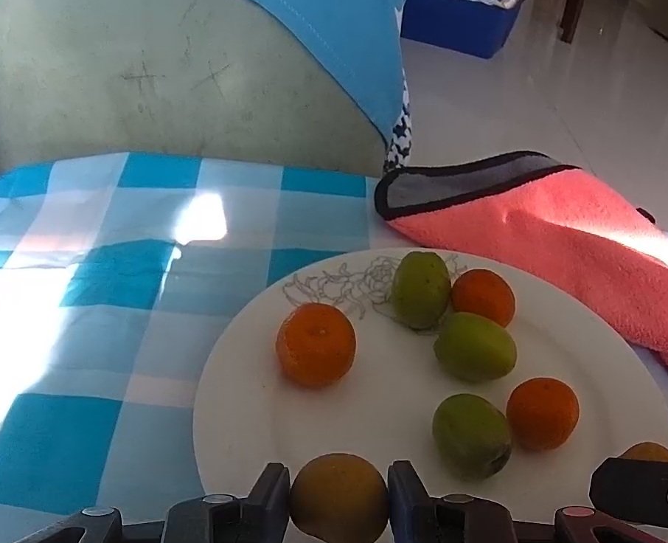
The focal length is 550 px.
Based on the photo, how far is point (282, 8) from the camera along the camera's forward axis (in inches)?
12.05

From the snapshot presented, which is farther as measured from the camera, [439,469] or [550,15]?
[550,15]

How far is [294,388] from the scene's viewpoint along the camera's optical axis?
0.730 feet

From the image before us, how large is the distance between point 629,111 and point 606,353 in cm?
156.1

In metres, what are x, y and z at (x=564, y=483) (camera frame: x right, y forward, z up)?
(0.092, 0.192, -0.082)

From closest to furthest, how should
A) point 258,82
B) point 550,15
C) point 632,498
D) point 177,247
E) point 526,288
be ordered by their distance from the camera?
point 632,498 → point 526,288 → point 177,247 → point 258,82 → point 550,15

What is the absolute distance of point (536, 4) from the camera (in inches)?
95.10

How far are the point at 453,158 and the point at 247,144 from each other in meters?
0.795

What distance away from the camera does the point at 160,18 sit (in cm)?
31.2

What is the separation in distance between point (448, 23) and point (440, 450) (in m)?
1.658

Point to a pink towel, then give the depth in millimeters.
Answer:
(578, 248), 296 millimeters

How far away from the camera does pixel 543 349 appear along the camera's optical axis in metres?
0.247

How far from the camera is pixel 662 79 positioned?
1867 millimetres

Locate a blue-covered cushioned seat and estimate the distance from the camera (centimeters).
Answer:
(166, 54), 32.8 centimeters

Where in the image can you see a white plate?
(239, 423)

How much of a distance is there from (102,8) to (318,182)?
0.188m

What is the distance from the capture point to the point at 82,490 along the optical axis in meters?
0.185

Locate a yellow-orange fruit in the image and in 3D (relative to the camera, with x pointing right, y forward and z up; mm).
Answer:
(338, 481), at (1, 128, -51)

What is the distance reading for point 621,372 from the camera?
0.231 meters

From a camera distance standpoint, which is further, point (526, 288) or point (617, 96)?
point (617, 96)

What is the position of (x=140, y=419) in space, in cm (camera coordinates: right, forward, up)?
(-8.1, 21.3, -6.0)
